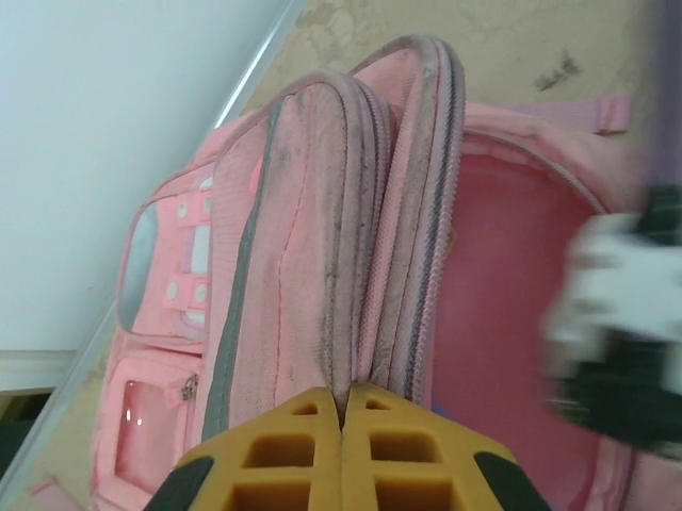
closer one? the spot at pixel column 258, row 274 / the spot at pixel column 21, row 336
the spot at pixel column 258, row 274
Given 10 cm, is the spot at pixel column 463, row 492 nearer the camera than that? Write 1 for yes and 0 for no.
1
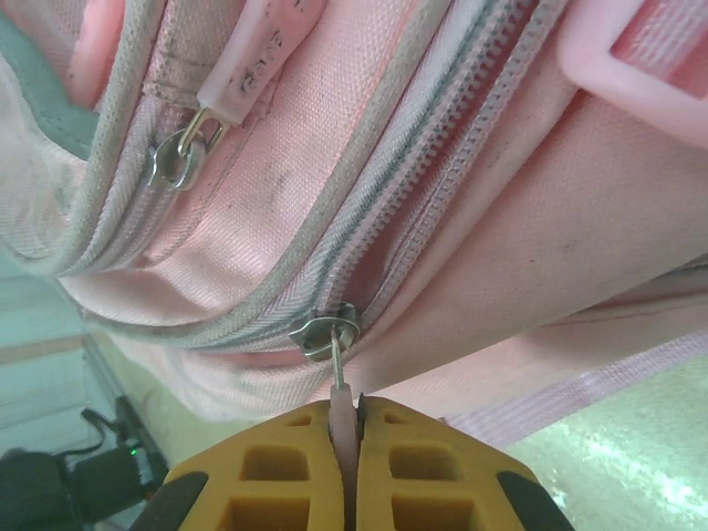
closer one? the spot at pixel column 396, row 241 / the spot at pixel column 51, row 456
the spot at pixel column 396, row 241
Given 20 cm, is the spot at pixel column 672, row 423 nearer the camera than that? Write 1 for yes and 0 for no.
1
